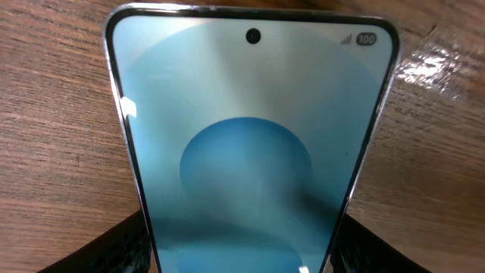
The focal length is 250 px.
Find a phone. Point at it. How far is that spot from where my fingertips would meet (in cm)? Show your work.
Where the fingertips would meet: pixel (240, 224), depth ~ 9.5 cm
Phone: pixel (250, 86), depth ~ 6.2 cm
Forward = object depth - fingertip depth = 6.2 - 9.5 = -3.3 cm
Right of the fingertips ~ 0.3 cm
Down from the fingertips ~ -4.6 cm
Straight-line distance = sqrt(forward**2 + right**2 + down**2) = sqrt((-3.3)**2 + 0.3**2 + (-4.6)**2) = 5.7 cm
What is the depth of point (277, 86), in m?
0.062
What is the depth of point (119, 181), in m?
0.086
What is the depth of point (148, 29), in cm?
5.5
